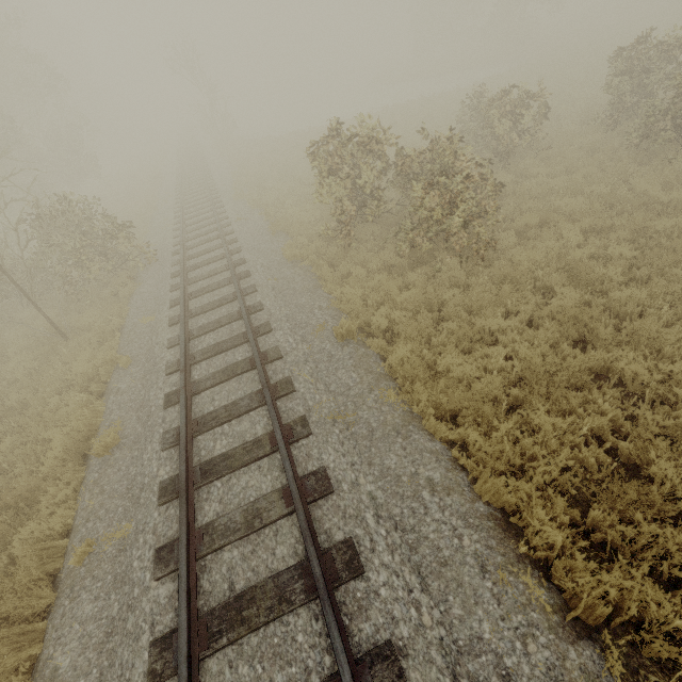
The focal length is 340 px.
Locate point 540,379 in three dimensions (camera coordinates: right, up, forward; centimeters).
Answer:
(335, -65, 571)

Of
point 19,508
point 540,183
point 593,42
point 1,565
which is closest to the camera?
point 1,565

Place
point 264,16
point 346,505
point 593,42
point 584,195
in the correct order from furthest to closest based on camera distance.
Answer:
point 264,16, point 593,42, point 584,195, point 346,505

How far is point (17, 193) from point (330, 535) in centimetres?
2690

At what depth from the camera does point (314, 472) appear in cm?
487

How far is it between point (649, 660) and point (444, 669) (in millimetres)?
2047

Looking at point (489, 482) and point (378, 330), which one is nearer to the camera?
point (489, 482)

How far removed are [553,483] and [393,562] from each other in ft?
7.69

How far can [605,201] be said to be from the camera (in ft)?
29.9

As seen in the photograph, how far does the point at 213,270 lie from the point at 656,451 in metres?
11.1

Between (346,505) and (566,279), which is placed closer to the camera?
(346,505)

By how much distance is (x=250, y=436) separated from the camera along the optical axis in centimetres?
570

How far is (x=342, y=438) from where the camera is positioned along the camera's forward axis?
5332 mm

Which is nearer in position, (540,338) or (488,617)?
(488,617)

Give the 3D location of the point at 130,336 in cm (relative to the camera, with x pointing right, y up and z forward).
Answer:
(-586, 13, 950)

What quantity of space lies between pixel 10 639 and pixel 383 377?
250 inches

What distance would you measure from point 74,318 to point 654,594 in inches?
589

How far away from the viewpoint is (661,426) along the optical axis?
16.0 feet

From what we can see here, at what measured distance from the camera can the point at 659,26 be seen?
1072 inches

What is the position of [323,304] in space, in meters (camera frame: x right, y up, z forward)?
(-0.44, 0.92, 8.49)

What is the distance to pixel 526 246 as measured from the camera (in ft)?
28.6

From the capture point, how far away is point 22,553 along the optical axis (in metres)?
5.28

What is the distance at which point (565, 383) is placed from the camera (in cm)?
536
